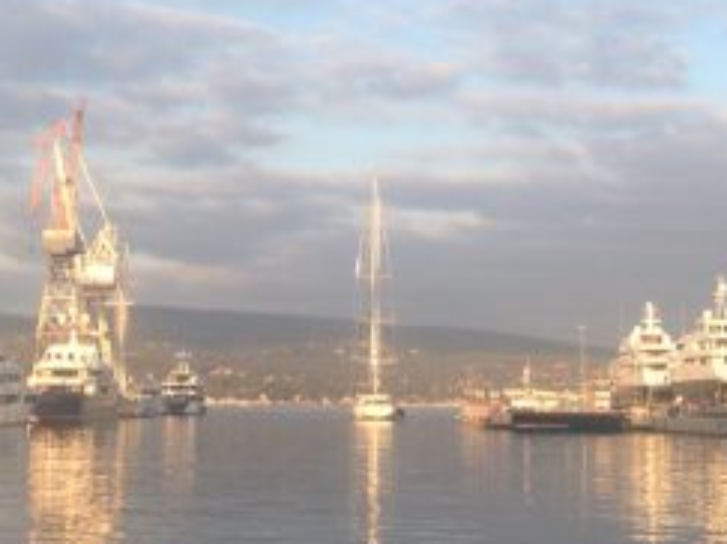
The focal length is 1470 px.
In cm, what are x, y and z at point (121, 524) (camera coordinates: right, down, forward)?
(-778, 810, 4699)

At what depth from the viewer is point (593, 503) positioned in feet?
197

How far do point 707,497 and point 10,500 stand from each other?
29.5m

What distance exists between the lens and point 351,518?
5088 cm

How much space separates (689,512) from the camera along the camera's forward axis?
5607 centimetres

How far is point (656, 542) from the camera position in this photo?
146 feet

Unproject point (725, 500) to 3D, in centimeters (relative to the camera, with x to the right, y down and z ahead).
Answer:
(1517, 960, 6254)

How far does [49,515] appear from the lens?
4998 cm

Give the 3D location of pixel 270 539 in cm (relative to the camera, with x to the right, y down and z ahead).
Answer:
(-274, 785, 4317)

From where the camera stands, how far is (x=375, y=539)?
43.8 metres

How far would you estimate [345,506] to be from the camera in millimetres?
56260

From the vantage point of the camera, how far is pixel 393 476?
79.0m

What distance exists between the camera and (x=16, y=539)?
138 feet
